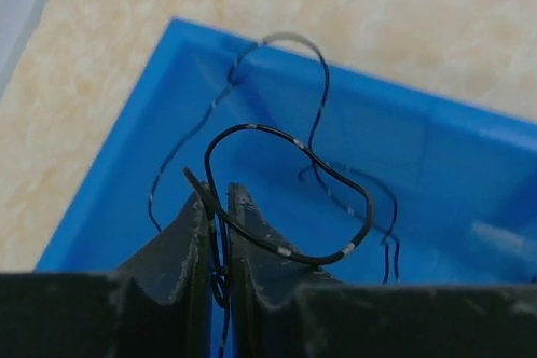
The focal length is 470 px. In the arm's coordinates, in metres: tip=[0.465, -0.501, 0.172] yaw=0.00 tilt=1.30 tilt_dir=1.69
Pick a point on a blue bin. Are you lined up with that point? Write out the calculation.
Blue bin: at (528, 201)
Spot straight below the gripper: (315, 257)
Gap right in the picture ≈ 0.102 m
Gap up in the picture ≈ 0.009 m
Picture right, in the arm's axes = (cos(yaw), sin(yaw)) = (cos(0.00), sin(0.00)) = (1.000, 0.000)
Picture up, in the arm's axes = (-sin(yaw), cos(yaw)) = (0.000, 1.000)
Move = gap right * picture right + gap up * picture up = 0.102 * (1.000, 0.000) + 0.009 * (0.000, 1.000) = (0.102, 0.009) m
Goal = tip + move = (0.465, -0.501) + (0.102, 0.009) = (0.567, -0.492) m
Length of the move = sqrt(0.102^2 + 0.009^2) = 0.102 m
Lined up (within 0.02 m)? 0.102 >= 0.02, so no
